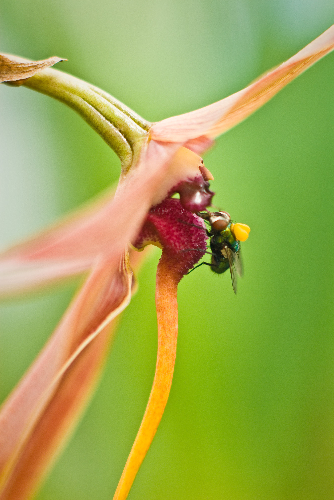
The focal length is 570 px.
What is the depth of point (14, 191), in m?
0.106
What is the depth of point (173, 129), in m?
0.065
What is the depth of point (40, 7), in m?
0.104
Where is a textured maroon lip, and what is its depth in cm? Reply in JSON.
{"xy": [175, 234], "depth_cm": 7.2}
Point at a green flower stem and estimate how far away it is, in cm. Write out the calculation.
Location: (96, 112)
Opposite edges: (40, 71), (142, 145)
Size in pixels = sqrt((142 - 40)^2 + (145 - 71)^2) = 126 px
Real size: about 1.5 cm
Distance from the camera = focal length * real size / size in pixels = 570 * 1.5 / 126 = 6.8 cm
